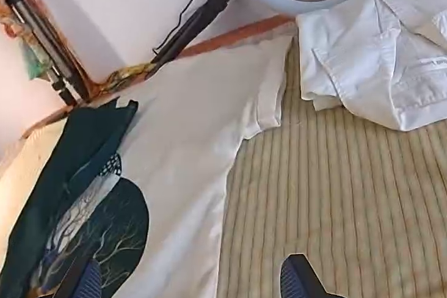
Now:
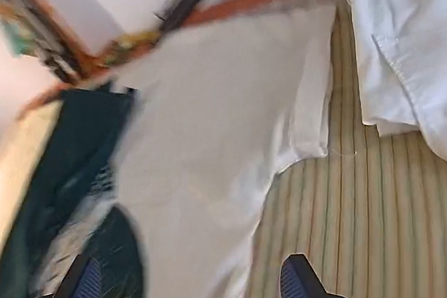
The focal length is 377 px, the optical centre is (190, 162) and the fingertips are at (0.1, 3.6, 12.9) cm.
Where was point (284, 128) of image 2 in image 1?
[251, 110]
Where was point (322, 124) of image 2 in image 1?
[277, 105]
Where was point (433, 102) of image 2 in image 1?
[348, 81]
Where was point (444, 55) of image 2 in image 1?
[358, 53]
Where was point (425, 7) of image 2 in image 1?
[350, 27]
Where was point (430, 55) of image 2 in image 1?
[348, 54]
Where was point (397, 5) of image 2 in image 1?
[332, 29]
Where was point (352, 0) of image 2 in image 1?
[300, 29]
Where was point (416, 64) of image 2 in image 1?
[338, 60]
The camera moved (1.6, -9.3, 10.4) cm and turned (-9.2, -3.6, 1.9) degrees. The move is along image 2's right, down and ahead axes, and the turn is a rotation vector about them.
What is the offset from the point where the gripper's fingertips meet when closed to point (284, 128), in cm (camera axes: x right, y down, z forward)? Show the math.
Same point in image 1: (251, 110)
Lens distortion: small
With the camera's turn undone = (251, 110) rotated by (9.2, 3.6, -1.9) degrees = (275, 43)
Shift in y = 43 - 128 = -85 px
Pixels from centre = 43 - 162 = -119 px
Depth = (focal length × move down - pixels from centre × move ahead) / shift = (377 × (-9.3) - (-119) × 10.4) / (-85) = (-3506.1 - (-1237.6)) / (-85) = -2268.5 / (-85) = 26.7 cm
Right of the camera ≈ 6.8 cm
Down from the camera ≈ -2.5 cm
Offset = (right, down, depth) - fingertips = (6.8, -2.5, 26.7) - (0.1, 3.6, 12.9) = (6.7, -6.1, 13.8) cm
Between the fingers? no
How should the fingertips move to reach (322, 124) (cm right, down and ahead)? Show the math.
Same point in image 1: (277, 105)
Lens distortion: small
With the camera's turn undone = (277, 105) rotated by (9.2, 3.6, -1.9) degrees = (303, 36)
Shift in y = 36 - 124 = -88 px
Pixels from centre = 36 - 162 = -126 px
Depth = (focal length × move down - pixels from centre × move ahead) / shift = (377 × (-9.3) - (-126) × 10.4) / (-88) = (-3506.1 - (-1310.4)) / (-88) = -2195.7 / (-88) = 25.0 cm
Right of the camera ≈ 9.2 cm
Down from the camera ≈ -2.7 cm
Offset = (right, down, depth) - fingertips = (9.2, -2.7, 25.0) - (0.1, 3.6, 12.9) = (9.1, -6.3, 12.1) cm
Between the fingers? no
